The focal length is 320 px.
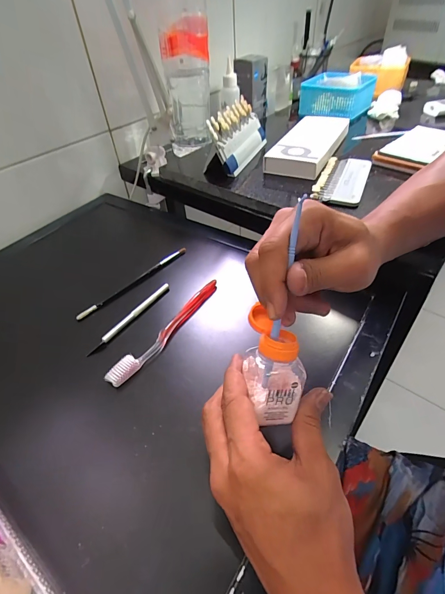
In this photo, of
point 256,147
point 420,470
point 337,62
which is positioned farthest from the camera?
point 337,62

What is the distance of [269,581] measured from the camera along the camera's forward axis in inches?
7.52

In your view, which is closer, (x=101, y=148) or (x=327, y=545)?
(x=327, y=545)

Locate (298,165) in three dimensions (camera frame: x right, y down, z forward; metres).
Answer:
(0.122, -0.210, 0.509)

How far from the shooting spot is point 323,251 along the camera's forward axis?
24.6 cm

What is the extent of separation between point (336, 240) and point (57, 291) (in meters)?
0.519

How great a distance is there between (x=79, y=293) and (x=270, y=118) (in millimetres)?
624

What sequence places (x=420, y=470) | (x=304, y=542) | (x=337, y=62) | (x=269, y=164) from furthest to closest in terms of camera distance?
(x=337, y=62) → (x=269, y=164) → (x=420, y=470) → (x=304, y=542)

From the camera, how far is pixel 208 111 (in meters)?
0.707

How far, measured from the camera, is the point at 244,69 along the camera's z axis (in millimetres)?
659

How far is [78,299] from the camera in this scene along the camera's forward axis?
0.604m

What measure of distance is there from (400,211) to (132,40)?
415 millimetres

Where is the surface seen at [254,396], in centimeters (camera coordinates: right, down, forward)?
(2.5, 7.6, 24.3)

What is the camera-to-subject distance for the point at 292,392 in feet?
0.786

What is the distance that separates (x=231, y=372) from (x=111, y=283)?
0.421 metres

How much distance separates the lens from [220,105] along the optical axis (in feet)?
2.259

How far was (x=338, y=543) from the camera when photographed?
19.1 centimetres

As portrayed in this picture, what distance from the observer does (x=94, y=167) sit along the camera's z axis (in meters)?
0.634

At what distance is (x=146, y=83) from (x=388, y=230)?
0.460m

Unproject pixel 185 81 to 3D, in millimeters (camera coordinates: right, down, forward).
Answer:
(-67, -390, 574)

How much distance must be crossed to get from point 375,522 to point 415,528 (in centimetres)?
3.9

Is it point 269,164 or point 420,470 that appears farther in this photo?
point 269,164

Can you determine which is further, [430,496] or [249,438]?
[430,496]
